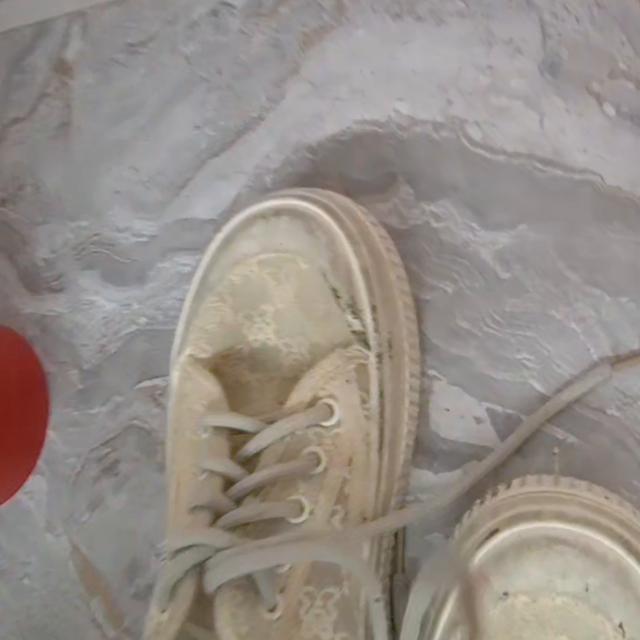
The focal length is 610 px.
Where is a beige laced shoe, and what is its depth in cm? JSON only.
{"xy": [295, 352], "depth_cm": 22.5}
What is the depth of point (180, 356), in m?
0.239
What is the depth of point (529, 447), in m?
0.245
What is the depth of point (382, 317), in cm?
22.5
